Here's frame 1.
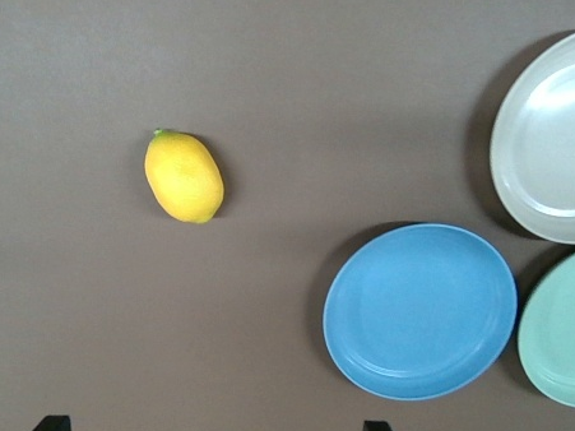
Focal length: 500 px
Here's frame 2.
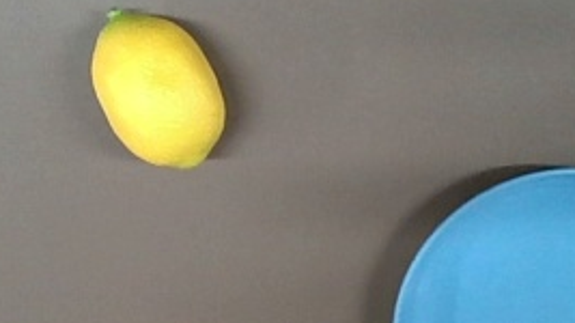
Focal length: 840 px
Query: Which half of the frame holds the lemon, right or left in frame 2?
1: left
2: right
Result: 1
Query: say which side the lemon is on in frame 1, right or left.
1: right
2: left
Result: 2
